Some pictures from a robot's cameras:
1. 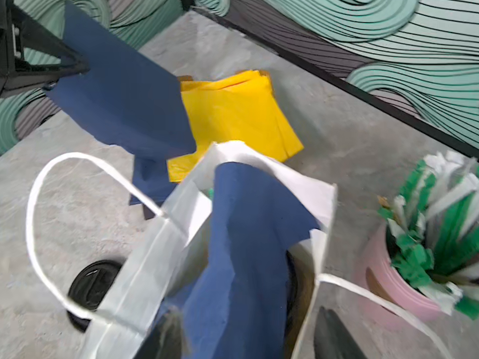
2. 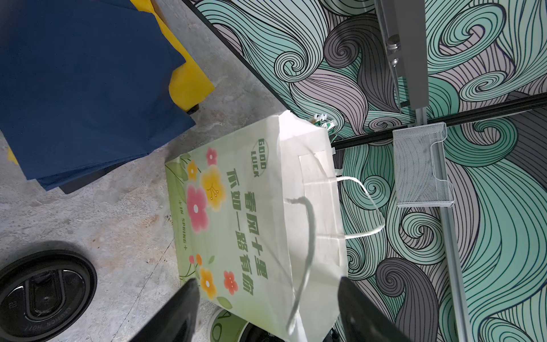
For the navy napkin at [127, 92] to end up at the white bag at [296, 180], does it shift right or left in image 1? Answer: right
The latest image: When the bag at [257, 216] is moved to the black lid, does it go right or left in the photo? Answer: left
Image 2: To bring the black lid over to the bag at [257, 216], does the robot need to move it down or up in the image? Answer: up
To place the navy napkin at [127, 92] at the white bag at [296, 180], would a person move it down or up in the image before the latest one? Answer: down
